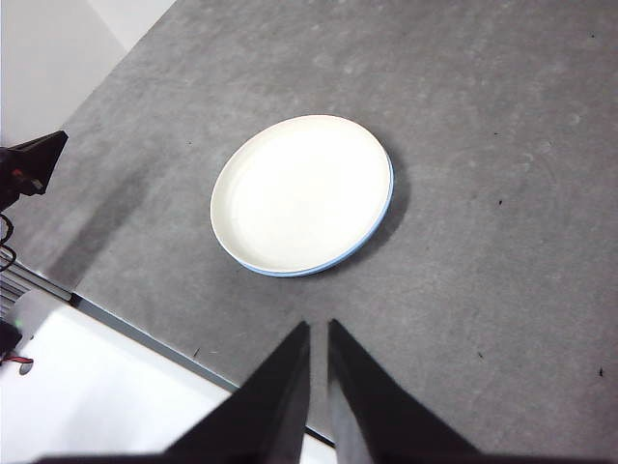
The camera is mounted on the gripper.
Is the surface at <256, 362> more than 9 in from where the picture was taken? (yes/no)
yes
the depth at the white plate? Use a full sentence. Write n/a for anything that's not in the picture.
In this image, the depth of the white plate is roughly 19.6 in.
Depth estimate for the desk at <502, 145>, please. Use a full sentence. Write n/a for anything that's not in the picture.
The desk at <502, 145> is at a depth of 17.5 in.
the surface at <239, 156> further than 28 in from cam
(yes/no)
no
